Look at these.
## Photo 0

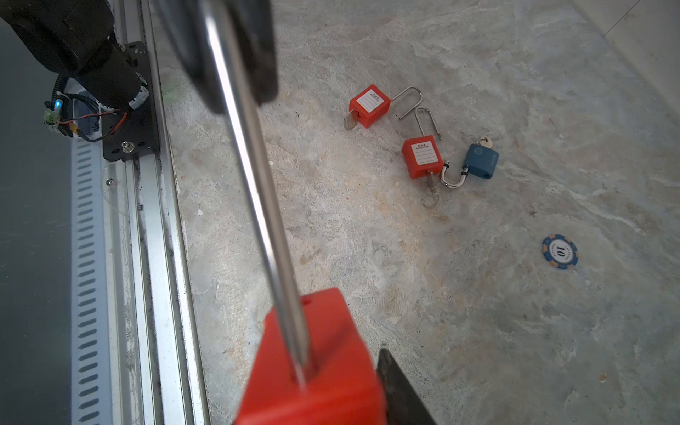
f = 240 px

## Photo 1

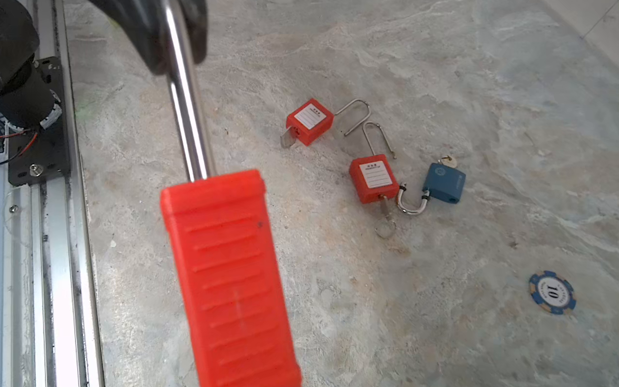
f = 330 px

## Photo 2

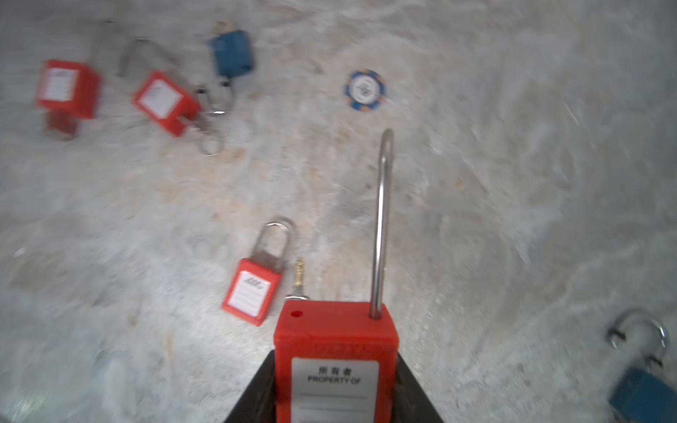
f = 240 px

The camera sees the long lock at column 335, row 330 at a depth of 71 mm.
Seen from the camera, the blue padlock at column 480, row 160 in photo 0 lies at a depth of 313 mm.
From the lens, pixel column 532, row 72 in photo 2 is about 236 mm away.
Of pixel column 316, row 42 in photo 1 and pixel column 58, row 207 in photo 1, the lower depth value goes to pixel column 58, row 207 in photo 1.
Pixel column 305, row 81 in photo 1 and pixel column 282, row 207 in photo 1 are 190 mm apart.
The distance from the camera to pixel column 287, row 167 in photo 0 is 329 mm.
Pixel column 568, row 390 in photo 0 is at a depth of 249 mm.
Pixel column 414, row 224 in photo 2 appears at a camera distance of 229 mm.
